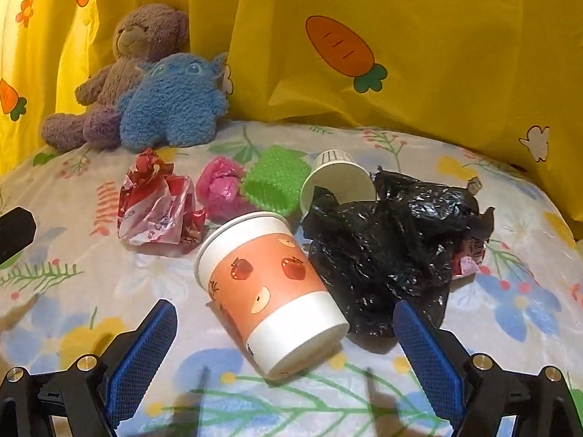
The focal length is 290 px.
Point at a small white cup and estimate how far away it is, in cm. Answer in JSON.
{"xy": [334, 181], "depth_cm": 24.5}
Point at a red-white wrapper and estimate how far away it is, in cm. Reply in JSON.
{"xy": [158, 205], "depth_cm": 23.4}
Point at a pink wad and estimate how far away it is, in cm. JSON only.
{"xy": [219, 186], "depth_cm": 26.0}
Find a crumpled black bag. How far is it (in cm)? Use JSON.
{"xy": [393, 242], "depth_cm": 17.1}
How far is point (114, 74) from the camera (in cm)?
48.2
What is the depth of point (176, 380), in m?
0.15
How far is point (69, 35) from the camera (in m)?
0.41
